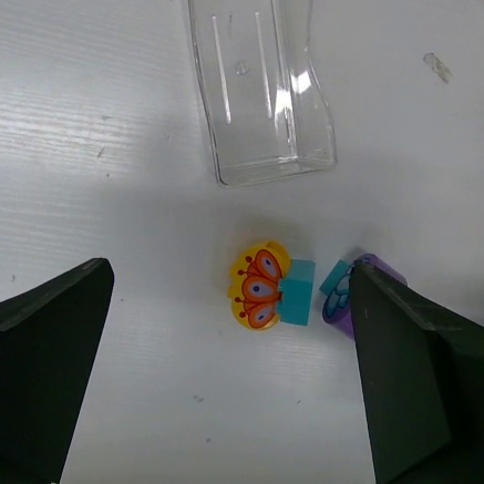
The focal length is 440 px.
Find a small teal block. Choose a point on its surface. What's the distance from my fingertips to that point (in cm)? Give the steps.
Where the fingertips would meet: at (221, 270), depth ≈ 14.9 cm
Small teal block: at (297, 285), depth ≈ 29.6 cm
Forward = object depth - fingertip depth = 29.6 - 14.9 = 14.7 cm
Right of the fingertips ≈ 4.6 cm
Down from the fingertips ≈ 2.6 cm
Straight-line distance = √(forward² + right² + down²) = √(14.7² + 4.6² + 2.6²) = 15.6 cm
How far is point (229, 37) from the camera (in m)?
0.319
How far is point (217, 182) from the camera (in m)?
0.334
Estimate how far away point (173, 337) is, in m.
0.347
